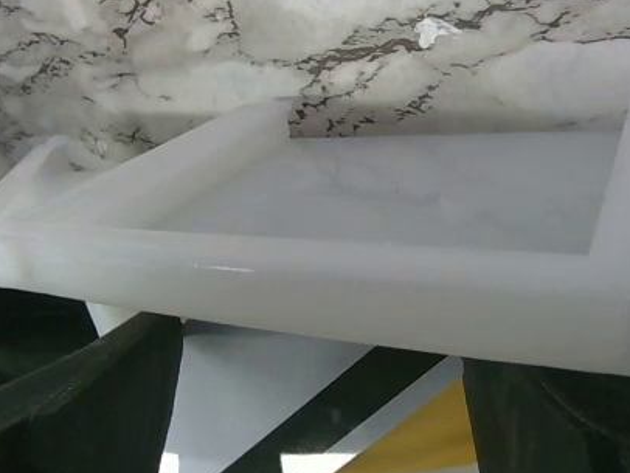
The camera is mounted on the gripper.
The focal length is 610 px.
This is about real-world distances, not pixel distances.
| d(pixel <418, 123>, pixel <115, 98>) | 4 in |
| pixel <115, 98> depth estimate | 7 in |
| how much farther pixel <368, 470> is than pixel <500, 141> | 1 in |
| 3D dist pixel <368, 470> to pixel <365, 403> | 1 in |
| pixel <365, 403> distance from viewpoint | 6 in |
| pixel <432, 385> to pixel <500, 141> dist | 2 in |
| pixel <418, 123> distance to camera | 6 in |
